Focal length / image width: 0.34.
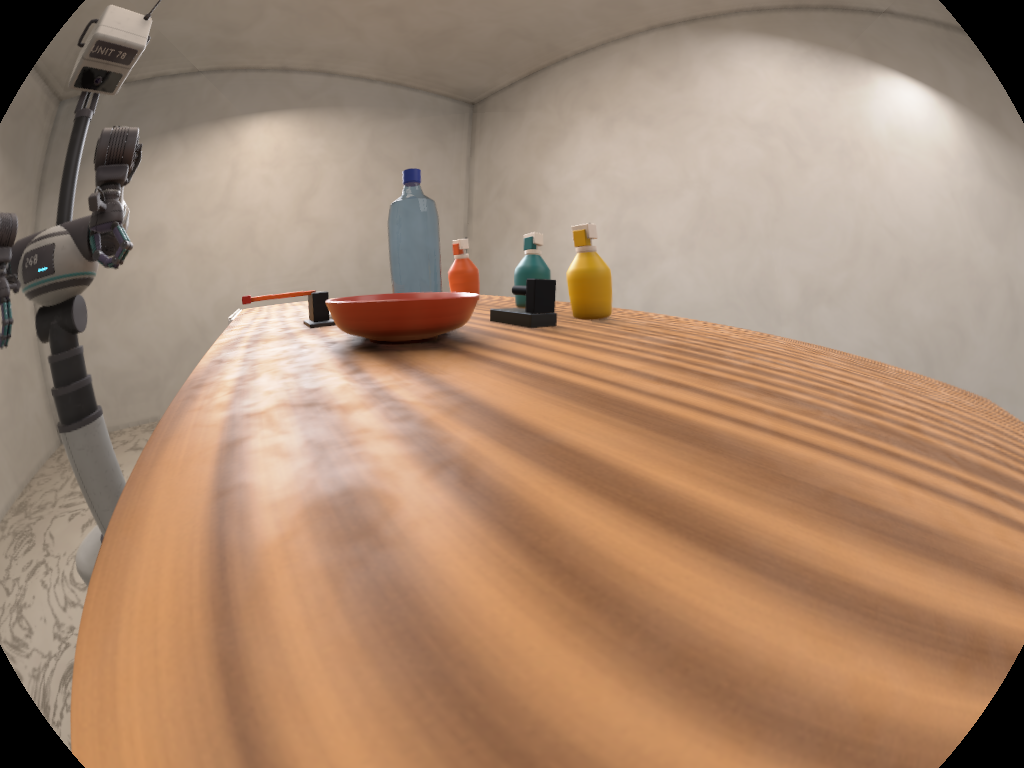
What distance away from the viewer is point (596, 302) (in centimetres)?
64.2

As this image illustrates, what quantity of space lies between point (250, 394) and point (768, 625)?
0.29 metres

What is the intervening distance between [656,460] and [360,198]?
117.38 inches

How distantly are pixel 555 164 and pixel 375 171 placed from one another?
4.821 ft

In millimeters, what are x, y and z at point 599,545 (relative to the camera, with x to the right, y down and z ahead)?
(25, 47, 90)

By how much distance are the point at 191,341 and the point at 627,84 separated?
11.449ft

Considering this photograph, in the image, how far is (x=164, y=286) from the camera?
1.48 metres

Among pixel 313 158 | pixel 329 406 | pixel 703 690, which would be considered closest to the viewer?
pixel 703 690

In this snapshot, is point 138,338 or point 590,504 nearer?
point 590,504

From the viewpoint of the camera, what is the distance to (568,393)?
22.3 centimetres

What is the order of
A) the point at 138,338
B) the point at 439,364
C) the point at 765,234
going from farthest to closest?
the point at 138,338, the point at 765,234, the point at 439,364

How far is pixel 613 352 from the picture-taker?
0.36 m

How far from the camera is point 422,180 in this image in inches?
104.09

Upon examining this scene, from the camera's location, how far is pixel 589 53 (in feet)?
5.47

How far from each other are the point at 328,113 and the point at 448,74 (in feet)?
3.46

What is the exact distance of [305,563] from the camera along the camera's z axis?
7.4 cm

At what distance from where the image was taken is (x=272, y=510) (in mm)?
92

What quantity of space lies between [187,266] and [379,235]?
1.59 meters

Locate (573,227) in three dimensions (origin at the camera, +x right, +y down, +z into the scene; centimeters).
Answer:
(12.3, -31.3, 63.7)

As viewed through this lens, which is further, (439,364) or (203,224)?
(203,224)

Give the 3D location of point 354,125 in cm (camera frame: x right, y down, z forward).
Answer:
(-129.2, -212.1, 207.8)

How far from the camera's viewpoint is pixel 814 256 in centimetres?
112.9

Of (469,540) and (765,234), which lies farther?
(765,234)
